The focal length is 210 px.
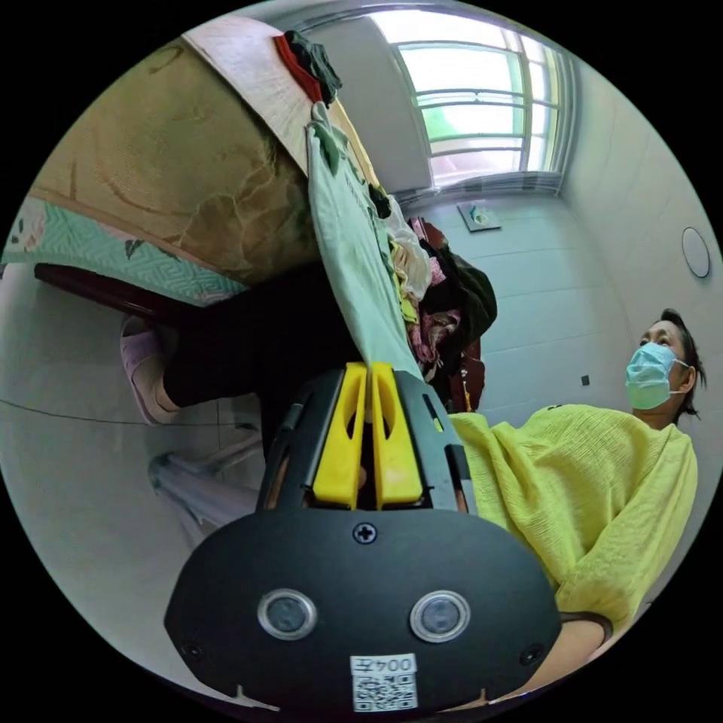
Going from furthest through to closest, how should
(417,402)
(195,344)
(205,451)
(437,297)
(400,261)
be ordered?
(437,297) → (400,261) → (205,451) → (195,344) → (417,402)

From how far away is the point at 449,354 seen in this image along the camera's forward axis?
1.150 metres

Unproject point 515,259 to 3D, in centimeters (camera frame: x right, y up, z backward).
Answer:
(168.1, 120.7, -179.4)

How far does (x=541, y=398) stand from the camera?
5.497 feet

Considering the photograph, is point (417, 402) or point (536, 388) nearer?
point (417, 402)

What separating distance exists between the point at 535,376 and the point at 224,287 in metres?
2.428

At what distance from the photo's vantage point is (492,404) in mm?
1883

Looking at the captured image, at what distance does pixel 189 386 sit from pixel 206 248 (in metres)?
0.276

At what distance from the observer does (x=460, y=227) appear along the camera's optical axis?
2.047m

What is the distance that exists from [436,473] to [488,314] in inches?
49.17

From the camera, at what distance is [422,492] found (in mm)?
63

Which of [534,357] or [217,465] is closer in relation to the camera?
[217,465]

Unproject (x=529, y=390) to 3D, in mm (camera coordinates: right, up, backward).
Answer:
(1672, -211, -1734)

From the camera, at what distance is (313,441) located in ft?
0.247

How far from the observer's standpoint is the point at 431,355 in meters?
1.098

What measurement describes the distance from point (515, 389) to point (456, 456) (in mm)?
2289

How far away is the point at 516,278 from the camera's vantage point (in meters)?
1.805

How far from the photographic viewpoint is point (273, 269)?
10.75 inches

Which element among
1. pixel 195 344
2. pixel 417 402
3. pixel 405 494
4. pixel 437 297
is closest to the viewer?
pixel 405 494

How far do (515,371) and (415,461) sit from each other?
2.307 metres

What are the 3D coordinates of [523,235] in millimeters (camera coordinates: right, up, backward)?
(1842, 1538, -1729)

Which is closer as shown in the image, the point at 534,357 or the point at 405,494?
the point at 405,494

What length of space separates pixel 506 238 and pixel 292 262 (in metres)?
2.686
